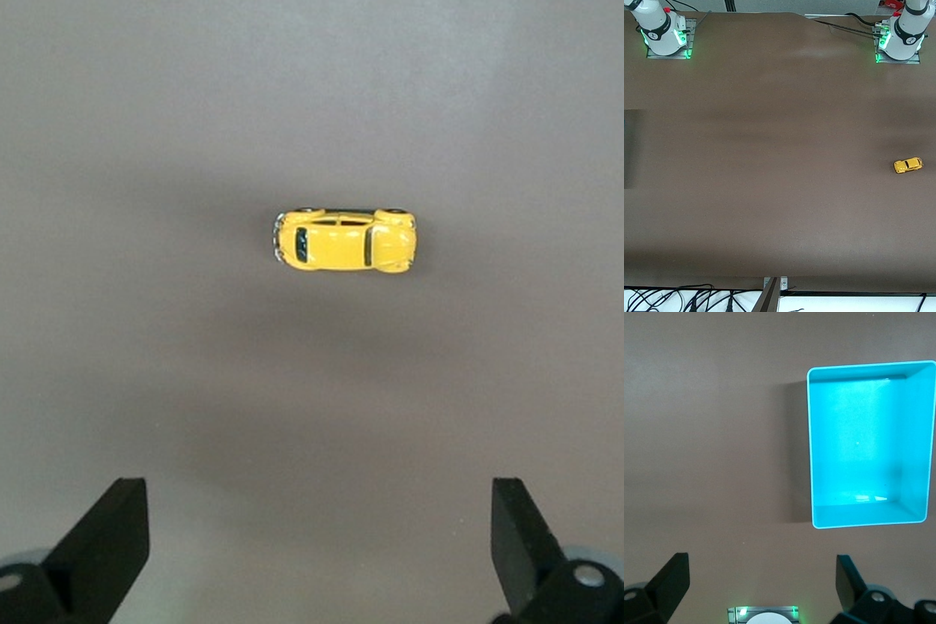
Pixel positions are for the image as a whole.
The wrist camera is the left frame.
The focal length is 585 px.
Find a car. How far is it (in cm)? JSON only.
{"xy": [345, 239], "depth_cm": 42.5}
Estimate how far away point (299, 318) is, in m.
0.48
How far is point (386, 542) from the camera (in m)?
0.54
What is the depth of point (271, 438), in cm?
51.2
